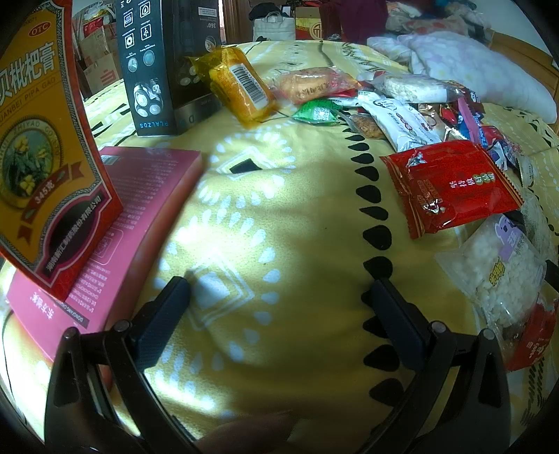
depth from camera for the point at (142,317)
Around 2.6 in.

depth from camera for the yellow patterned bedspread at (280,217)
Around 4.8 in.

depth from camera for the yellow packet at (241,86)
Around 6.6 in.

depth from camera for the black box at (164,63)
Around 5.1 in.

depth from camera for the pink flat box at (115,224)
Around 4.0 in.

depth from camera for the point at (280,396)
Around 2.5 in.

